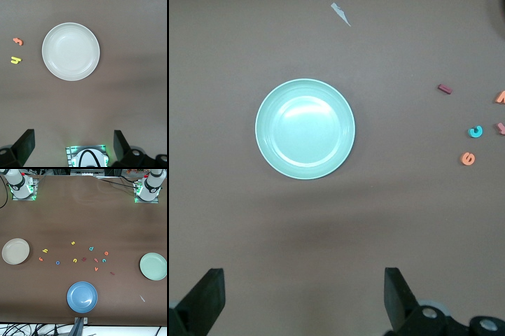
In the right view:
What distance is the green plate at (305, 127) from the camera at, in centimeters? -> It's 55.1 centimeters away.
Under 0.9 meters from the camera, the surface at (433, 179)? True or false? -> True.
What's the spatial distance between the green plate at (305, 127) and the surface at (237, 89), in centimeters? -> Best guess: 15.9 centimeters.
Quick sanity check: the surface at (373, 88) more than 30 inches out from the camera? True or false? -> False.
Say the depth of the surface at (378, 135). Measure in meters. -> Approximately 0.564 meters.
